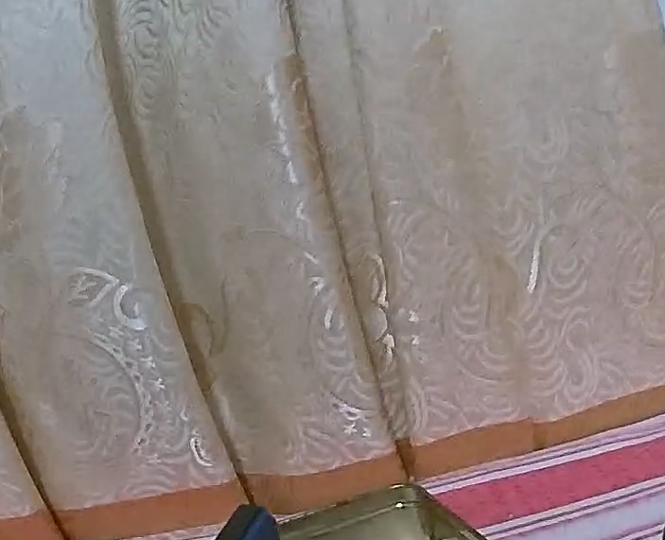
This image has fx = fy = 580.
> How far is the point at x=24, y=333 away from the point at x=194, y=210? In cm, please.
15 cm.
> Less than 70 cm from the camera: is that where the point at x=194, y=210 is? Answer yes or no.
Yes.
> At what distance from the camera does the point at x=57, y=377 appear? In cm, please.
36 cm.
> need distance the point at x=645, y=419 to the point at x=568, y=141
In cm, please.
22 cm.
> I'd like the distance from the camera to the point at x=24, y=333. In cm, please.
36 cm.
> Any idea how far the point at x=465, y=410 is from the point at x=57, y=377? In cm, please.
28 cm.
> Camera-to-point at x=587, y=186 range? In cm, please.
36 cm.
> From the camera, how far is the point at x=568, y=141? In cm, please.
35 cm.
